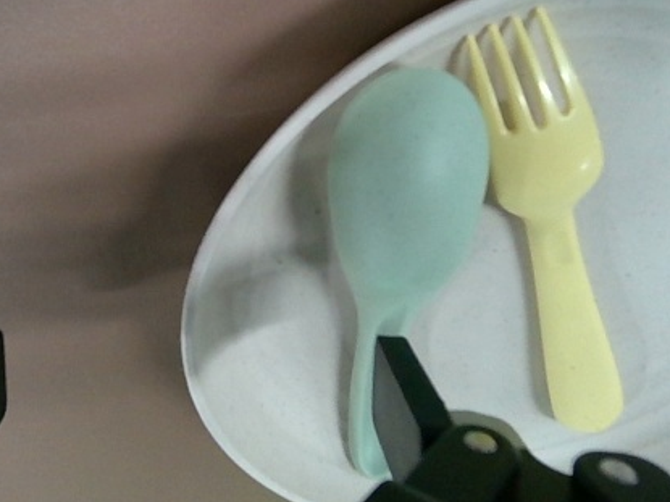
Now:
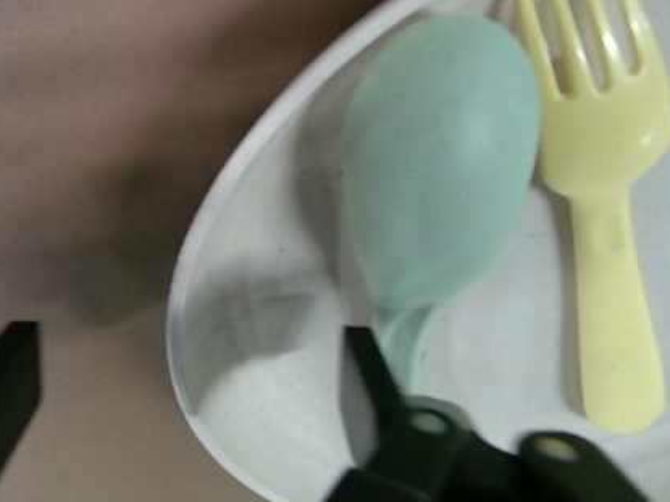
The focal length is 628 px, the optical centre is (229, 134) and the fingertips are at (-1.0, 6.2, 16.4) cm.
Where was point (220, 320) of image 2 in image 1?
[225, 320]
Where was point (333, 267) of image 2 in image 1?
[324, 277]
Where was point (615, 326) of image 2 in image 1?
[572, 332]
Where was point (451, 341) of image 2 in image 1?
[429, 346]
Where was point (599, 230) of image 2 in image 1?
[550, 244]
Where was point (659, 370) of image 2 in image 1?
[616, 374]
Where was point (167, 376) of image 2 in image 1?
[180, 370]
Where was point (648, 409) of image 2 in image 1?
[608, 410]
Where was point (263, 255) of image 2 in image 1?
[264, 267]
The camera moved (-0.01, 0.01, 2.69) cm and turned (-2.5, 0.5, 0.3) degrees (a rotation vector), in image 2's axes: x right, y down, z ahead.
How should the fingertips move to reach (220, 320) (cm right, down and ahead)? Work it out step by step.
Match in image 1: (225, 320)
Lens distortion: small
Corrected for the turn = (225, 320) rotated by (2.5, -0.5, -0.3) degrees = (220, 291)
Shift in y = 291 - 320 = -29 px
Pixels from centre = 291 - 134 = 157 px
Depth = (focal length × move down - pixels from centre × move ahead) / shift = (628 × 0.01 - 157 × 2.69) / (-29) = (6.28 - 422.33) / (-29) = -416.05 / (-29) = 14.3 cm
Right of the camera = (x - centre x) × depth / focal length = (220 - 229) × 14.3 / 628 = -0.2 cm
Down from the camera = (y - centre y) × depth / focal length = (320 - 134) × 14.3 / 628 = 4.2 cm
Offset = (right, down, depth) - fingertips = (-0.2, 4.2, 14.3) - (-1.0, 6.2, 16.4) = (0.8, -2.0, -2.1) cm
Between the fingers? no
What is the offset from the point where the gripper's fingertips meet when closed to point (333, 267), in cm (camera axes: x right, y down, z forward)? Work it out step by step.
Match in image 1: (324, 277)
Lens distortion: small
Corrected for the turn = (324, 277) rotated by (2.5, -0.5, -0.3) degrees = (318, 248)
Shift in y = 248 - 267 = -19 px
Pixels from centre = 248 - 134 = 114 px
Depth = (focal length × move down - pixels from centre × move ahead) / shift = (628 × 0.01 - 114 × 2.69) / (-19) = (6.28 - 306.66) / (-19) = -300.38 / (-19) = 15.8 cm
Right of the camera = (x - centre x) × depth / focal length = (333 - 229) × 15.8 / 628 = 2.6 cm
Down from the camera = (y - centre y) × depth / focal length = (267 - 134) × 15.8 / 628 = 3.3 cm
Offset = (right, down, depth) - fingertips = (2.6, 3.3, 15.8) - (-1.0, 6.2, 16.4) = (3.6, -2.9, -0.6) cm
Between the fingers? no
